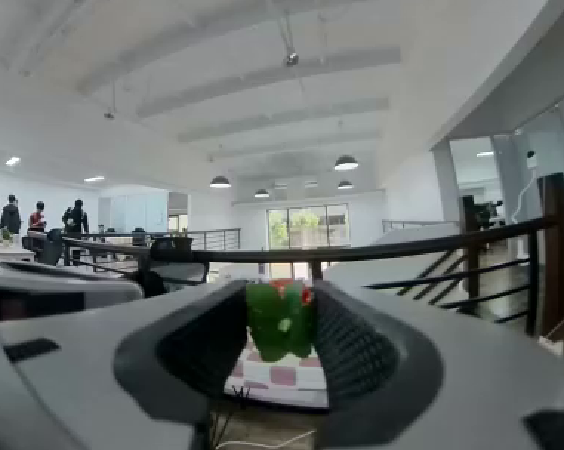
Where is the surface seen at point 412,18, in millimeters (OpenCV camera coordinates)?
(1772, -2601, 1864)

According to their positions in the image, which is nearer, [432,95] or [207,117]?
[432,95]

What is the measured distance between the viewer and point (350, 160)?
4.274 meters

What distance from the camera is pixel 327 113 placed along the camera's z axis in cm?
428.6

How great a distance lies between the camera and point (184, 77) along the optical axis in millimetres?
3016

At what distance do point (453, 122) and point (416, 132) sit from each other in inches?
41.54

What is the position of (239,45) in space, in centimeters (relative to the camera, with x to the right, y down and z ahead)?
(-62.7, -246.7, 242.7)

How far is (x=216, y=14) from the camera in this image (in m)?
1.820

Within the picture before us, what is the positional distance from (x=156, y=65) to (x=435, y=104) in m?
4.156

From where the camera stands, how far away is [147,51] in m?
2.224

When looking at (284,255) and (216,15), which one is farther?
(216,15)

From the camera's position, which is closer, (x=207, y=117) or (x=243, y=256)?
(x=243, y=256)

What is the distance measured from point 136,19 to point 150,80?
53.19 inches

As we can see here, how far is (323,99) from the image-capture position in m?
3.946

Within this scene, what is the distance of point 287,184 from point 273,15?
5166 mm

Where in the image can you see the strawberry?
(283, 320)

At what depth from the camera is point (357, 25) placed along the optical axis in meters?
2.107

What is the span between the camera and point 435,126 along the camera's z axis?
8.117 feet
